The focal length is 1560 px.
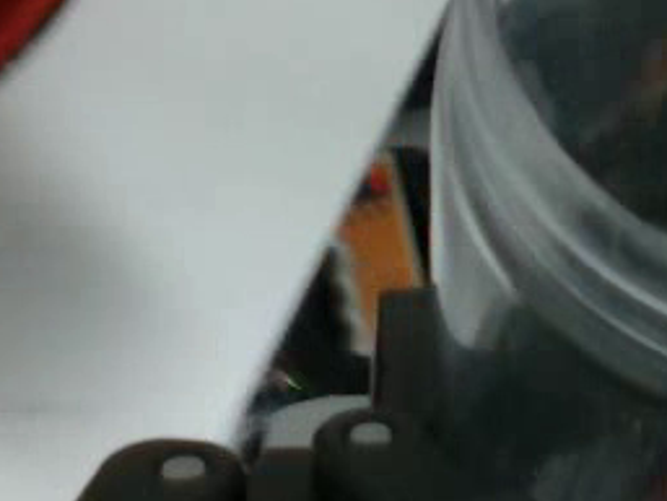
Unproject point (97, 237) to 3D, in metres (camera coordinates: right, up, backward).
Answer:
(-0.063, 0.004, -0.422)

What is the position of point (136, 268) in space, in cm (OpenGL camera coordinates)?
(-5.3, -0.5, -42.6)

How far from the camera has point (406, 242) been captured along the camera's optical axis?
0.829 metres

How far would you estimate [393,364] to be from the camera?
0.577 feet

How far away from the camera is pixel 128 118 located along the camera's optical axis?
16.67 inches

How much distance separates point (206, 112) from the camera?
432mm

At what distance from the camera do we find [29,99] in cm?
41.3

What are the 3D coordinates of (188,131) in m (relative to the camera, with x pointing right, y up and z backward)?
(-0.040, 0.033, -0.430)

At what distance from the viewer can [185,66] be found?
0.429 metres

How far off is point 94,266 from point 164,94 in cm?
5.0

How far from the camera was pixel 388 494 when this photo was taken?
0.134 m

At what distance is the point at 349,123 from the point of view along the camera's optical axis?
1.470 ft

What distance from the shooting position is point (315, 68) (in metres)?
0.443

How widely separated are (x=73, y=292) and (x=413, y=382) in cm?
26.0

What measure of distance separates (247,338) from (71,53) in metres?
0.092
